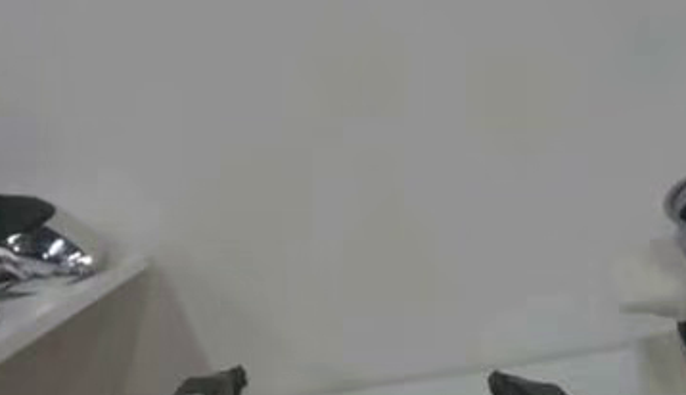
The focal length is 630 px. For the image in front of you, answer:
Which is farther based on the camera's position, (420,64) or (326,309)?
(326,309)

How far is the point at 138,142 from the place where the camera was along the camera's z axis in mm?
717

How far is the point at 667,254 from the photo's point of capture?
32.4 centimetres

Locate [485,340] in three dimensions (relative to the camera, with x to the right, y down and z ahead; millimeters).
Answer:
(159, 159, 693)

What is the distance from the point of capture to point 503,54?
0.642m

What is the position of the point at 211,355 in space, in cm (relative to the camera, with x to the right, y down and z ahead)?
(-15.7, 19.0, 74.9)

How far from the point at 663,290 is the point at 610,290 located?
1.273ft

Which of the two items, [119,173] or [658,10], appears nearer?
[658,10]

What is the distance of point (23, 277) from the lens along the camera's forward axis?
0.659 metres

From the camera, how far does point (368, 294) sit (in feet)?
2.315

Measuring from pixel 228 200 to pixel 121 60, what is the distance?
0.194 meters

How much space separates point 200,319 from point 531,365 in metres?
0.382

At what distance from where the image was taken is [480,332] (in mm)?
693

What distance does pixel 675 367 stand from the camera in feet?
1.089

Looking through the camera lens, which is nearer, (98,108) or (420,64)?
(420,64)

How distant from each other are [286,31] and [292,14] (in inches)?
0.73

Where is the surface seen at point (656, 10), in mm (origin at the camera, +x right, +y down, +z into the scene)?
(302, -179, 611)

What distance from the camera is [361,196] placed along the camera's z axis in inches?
27.12

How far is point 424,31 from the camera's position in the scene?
2.136 ft

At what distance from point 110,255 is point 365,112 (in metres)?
0.333

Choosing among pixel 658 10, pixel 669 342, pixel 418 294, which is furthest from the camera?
pixel 418 294

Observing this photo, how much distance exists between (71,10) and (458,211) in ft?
1.572

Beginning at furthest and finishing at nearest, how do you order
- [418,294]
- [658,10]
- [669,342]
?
[418,294]
[658,10]
[669,342]
